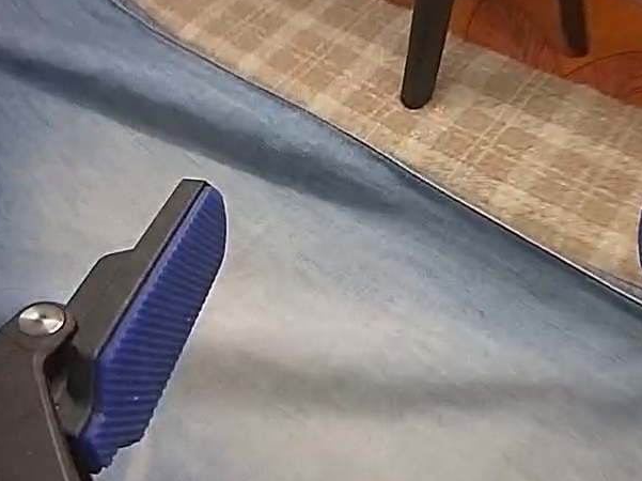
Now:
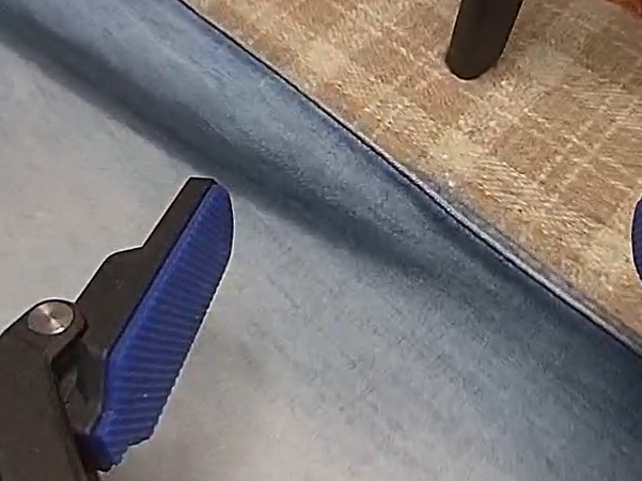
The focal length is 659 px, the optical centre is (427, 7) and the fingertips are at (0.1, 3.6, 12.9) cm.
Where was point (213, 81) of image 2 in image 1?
[265, 118]
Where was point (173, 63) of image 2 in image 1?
[239, 110]
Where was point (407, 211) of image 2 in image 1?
[384, 174]
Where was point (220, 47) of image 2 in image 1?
[265, 98]
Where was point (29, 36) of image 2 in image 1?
[124, 105]
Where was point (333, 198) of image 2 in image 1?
[342, 174]
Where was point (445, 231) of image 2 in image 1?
[408, 184]
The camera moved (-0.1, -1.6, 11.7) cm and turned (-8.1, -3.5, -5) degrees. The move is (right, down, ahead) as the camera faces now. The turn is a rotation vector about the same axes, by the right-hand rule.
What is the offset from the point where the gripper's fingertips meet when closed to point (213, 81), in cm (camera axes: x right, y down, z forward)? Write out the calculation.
Same point in image 1: (265, 118)
Lens distortion: small
Without the rotation = (265, 118) rotated by (8.1, 3.5, 5) degrees = (304, 11)
Parallax in x = 304 - 213 = 91 px
Pixels from centre = 304 - 427 = -123 px
Depth = (focal length * move right - pixels from centre * move ahead) / parallax = (659 * (-0.1) - (-123) * 11.7) / 91 = (-65.9 - (-1439.1)) / 91 = 1373.2 / 91 = 15.1 cm
Right of the camera ≈ -5.1 cm
Down from the camera ≈ 1.8 cm
From the fingertips = (right, down, depth) - fingertips = (-5.1, 1.8, 15.1) - (0.1, 3.6, 12.9) = (-5.2, -1.8, 2.2) cm
If I closed now, would that point be between the fingertips? no
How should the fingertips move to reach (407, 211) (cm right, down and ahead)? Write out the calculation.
Same point in image 1: (384, 174)
Lens distortion: small
Without the rotation = (384, 174) rotated by (8.1, 3.5, 5) degrees = (415, 75)
Parallax in y = 75 - 211 = -136 px
Pixels from centre = 75 - 7 = 68 px
Depth = (focal length * move down - pixels from centre * move ahead) / parallax = (659 * (-1.6) - 68 * 11.7) / (-136) = (-1054.4 - 795.6) / (-136) = -1850 / (-136) = 13.6 cm
Right of the camera = (x - centre x) * depth / focal length = (407 - 427) * 13.6 / 659 = -0.4 cm
Down from the camera = (y - centre y) * depth / focal length = (211 - 7) * 13.6 / 659 = 4.2 cm
From the fingertips = (right, down, depth) - fingertips = (-0.4, 4.2, 13.6) - (0.1, 3.6, 12.9) = (-0.5, 0.6, 0.7) cm
If I closed now, would that point be between the fingertips? yes
